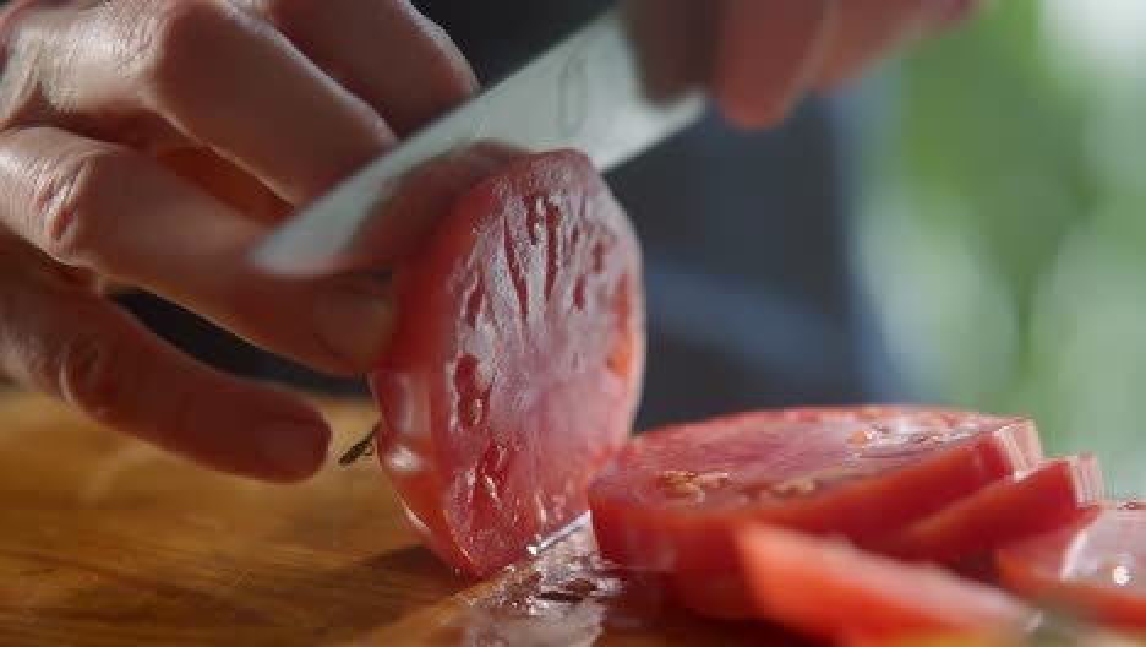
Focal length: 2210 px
The true length of the red tomato at pixel (792, 481), not its pixel size, is 7.3 centimeters.
The red tomato at pixel (792, 481) sits 35.7 centimeters from the camera.
